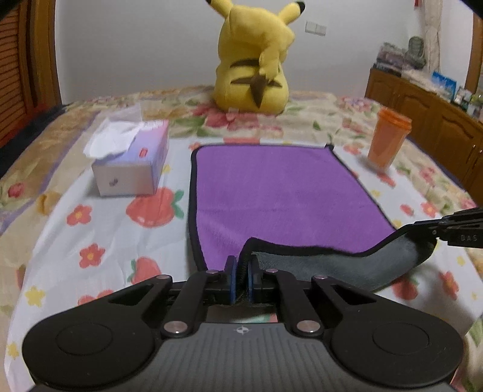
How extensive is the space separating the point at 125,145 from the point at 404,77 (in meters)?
1.860

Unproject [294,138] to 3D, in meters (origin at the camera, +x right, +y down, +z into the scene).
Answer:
(0.127, -0.178, 0.541)

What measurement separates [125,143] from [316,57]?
1725mm

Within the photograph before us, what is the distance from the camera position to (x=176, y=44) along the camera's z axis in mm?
1189

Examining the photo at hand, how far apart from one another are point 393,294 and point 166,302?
0.251 meters

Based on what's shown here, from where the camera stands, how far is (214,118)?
579 millimetres

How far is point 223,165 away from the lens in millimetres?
367

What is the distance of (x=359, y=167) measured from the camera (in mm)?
435

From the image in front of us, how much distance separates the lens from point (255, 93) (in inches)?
22.33

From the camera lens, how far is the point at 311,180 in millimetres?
360

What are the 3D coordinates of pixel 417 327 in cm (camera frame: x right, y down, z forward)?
(5.5, 3.7, 4.7)

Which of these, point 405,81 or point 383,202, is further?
point 405,81

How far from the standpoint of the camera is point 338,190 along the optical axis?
0.349m

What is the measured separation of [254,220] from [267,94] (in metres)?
0.467

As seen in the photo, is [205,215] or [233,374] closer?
[233,374]

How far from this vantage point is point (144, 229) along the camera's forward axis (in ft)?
0.824

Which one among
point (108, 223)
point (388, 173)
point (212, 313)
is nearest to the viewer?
point (212, 313)

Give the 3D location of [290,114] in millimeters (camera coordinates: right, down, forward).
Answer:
(152, -309, 677)

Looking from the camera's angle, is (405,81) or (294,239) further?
(405,81)

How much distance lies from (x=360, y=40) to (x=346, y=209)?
187.6cm

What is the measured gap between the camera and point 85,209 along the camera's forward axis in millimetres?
261

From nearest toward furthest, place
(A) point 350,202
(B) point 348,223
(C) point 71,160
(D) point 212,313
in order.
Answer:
(D) point 212,313
(B) point 348,223
(A) point 350,202
(C) point 71,160

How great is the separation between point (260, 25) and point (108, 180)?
1.770ft
